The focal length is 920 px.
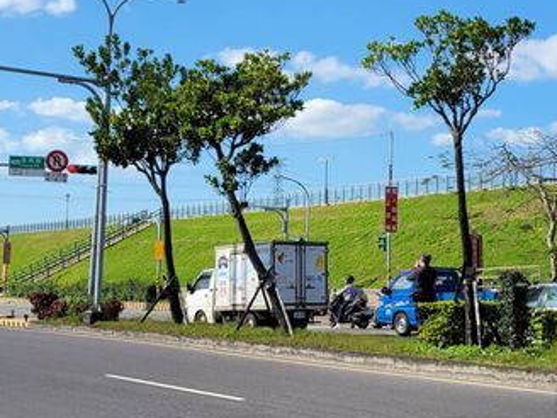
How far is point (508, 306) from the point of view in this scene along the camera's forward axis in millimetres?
15321

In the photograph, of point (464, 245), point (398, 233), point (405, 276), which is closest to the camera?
point (464, 245)

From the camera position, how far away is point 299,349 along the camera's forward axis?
17.1 meters

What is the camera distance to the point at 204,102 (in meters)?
20.4

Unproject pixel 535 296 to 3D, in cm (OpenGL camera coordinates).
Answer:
(524, -179, -1841)

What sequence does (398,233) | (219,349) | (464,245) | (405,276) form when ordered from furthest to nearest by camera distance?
(398,233), (405,276), (219,349), (464,245)

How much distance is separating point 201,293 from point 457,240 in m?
28.6

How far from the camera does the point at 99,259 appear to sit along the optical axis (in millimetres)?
26249

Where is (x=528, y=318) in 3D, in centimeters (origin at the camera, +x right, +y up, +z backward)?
(426, -187, -1537)

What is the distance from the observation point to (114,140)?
79.8 feet

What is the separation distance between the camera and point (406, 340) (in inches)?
700

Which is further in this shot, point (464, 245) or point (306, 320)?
point (306, 320)

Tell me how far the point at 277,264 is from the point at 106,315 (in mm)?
5216

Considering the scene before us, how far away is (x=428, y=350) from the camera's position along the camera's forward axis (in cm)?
1543

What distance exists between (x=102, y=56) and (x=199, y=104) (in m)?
5.93

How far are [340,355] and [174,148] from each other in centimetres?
986

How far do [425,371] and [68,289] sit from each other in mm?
48442

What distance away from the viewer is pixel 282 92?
68.2ft

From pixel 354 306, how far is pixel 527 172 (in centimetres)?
1397

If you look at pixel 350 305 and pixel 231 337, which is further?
pixel 350 305

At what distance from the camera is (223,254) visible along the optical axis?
89.0 feet

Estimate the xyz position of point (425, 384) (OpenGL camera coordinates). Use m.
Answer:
(2.03, -2.44, -12.62)

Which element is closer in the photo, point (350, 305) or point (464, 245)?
point (464, 245)
